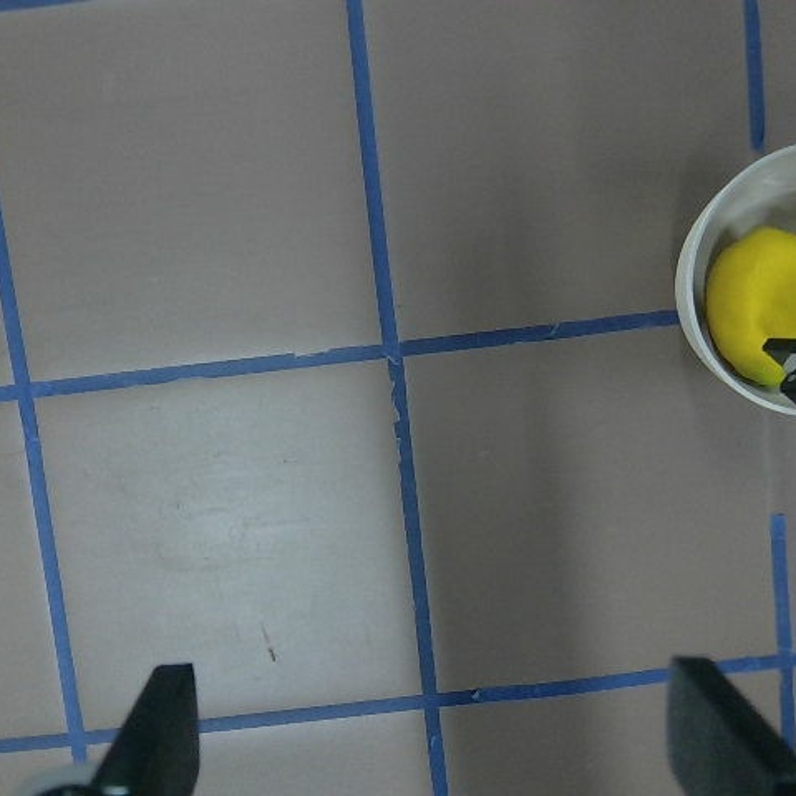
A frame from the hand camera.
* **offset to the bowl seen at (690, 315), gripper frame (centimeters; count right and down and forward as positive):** (+17.0, -7.4, +29.1)
